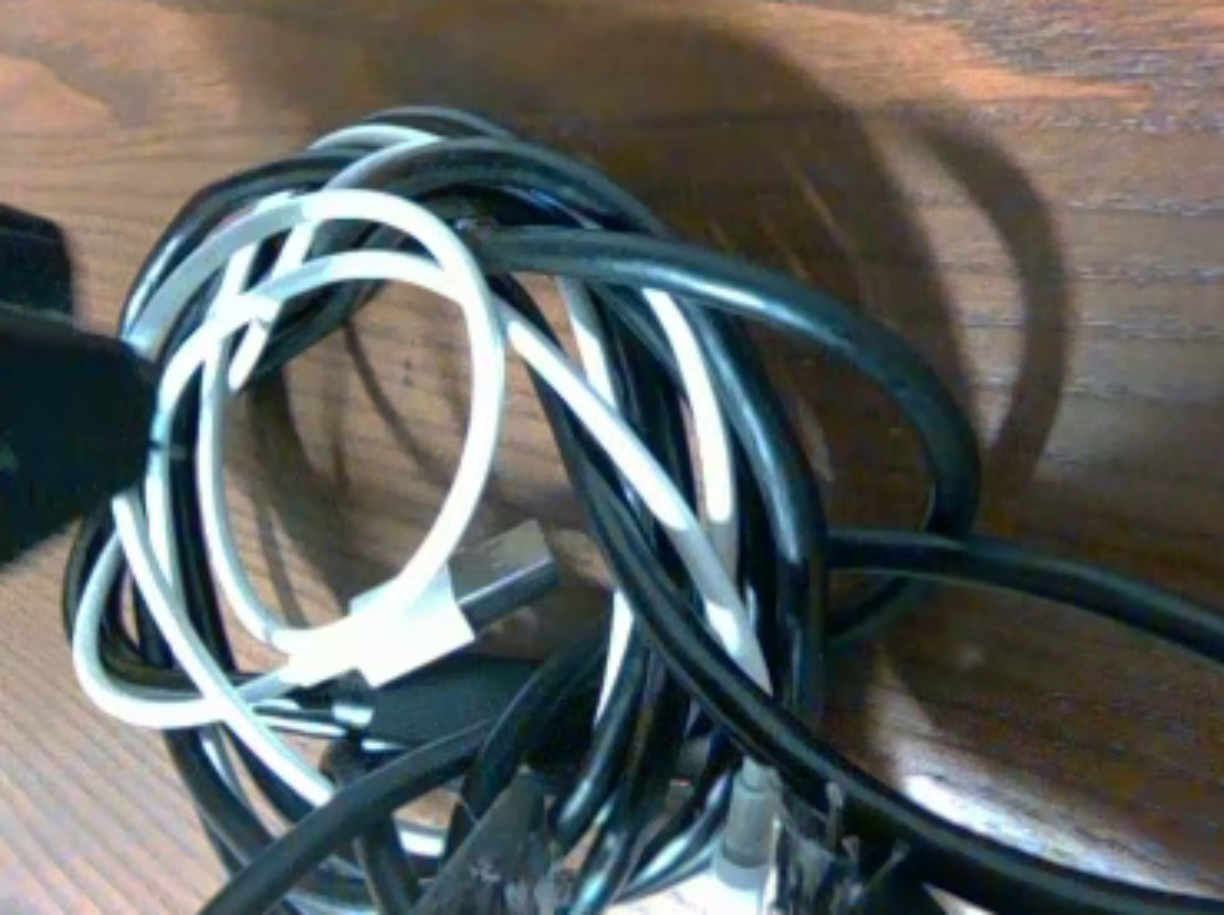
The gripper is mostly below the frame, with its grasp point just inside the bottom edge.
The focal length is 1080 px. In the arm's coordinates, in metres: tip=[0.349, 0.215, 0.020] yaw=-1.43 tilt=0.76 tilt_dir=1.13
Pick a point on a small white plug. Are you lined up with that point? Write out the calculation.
Small white plug: at (744, 860)
Spot straight below the gripper: (697, 855)
Gap right in the picture ≈ 0.006 m
Gap up in the picture ≈ 0.001 m
Picture right, in the arm's axes = (cos(yaw), sin(yaw)) = (cos(-1.43), sin(-1.43)) = (0.140, -0.990)
Picture up, in the arm's axes = (-sin(yaw), cos(yaw)) = (0.990, 0.140)
Move = gap right × picture right + gap up × picture up = 0.006 × (0.140, -0.990) + 0.001 × (0.990, 0.140) = (0.002, -0.006) m
Goal = tip + move = (0.349, 0.215) + (0.002, -0.006) = (0.351, 0.209) m
Distance to move = √(0.002² + (-0.006)²) = 0.006 m
Lined up (within 0.02 m)? 0.006 < 0.02, so yes
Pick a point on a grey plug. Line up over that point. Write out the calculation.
Grey plug: at (492, 588)
Spot straight below the gripper: (697, 855)
Gap right in the picture ≈ -0.039 m
Gap up in the picture ≈ 0.022 m
Picture right, in the arm's axes = (cos(yaw), sin(yaw)) = (cos(-1.43), sin(-1.43)) = (0.140, -0.990)
Picture up, in the arm's axes = (-sin(yaw), cos(yaw)) = (0.990, 0.140)
Move = gap right × picture right + gap up × picture up = -0.039 × (0.140, -0.990) + 0.022 × (0.990, 0.140) = (0.016, 0.042) m
Goal = tip + move = (0.349, 0.215) + (0.016, 0.042) = (0.365, 0.257) m
Distance to move = √(0.016² + 0.042²) = 0.045 m
Already lined up (within 0.02 m)? 0.045 ≥ 0.02, so no
